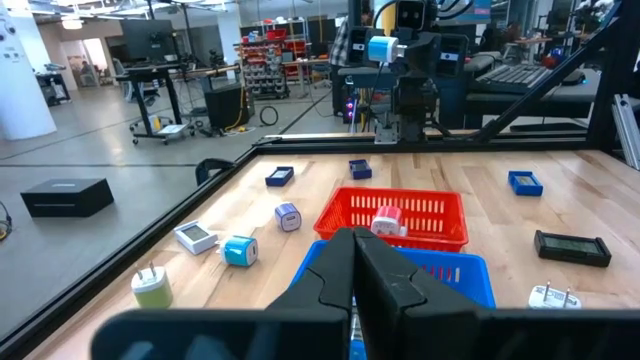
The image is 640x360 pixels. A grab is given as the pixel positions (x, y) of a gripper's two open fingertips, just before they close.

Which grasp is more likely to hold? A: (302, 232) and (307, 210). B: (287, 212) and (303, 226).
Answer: B

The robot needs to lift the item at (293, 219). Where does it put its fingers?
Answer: [[269, 224], [308, 218]]

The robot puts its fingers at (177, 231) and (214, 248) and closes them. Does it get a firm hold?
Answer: Yes

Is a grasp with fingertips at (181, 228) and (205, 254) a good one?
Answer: Yes

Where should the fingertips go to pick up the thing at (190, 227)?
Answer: [[173, 250], [214, 228]]

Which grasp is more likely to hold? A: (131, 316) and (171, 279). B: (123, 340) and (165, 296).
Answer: A

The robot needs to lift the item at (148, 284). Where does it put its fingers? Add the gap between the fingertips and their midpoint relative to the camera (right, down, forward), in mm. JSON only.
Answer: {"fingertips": [[126, 310], [182, 285]], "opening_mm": 54, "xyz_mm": [-173, 118, 332]}

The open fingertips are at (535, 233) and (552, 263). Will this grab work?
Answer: Yes

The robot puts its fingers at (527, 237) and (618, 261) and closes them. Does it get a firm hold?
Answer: Yes

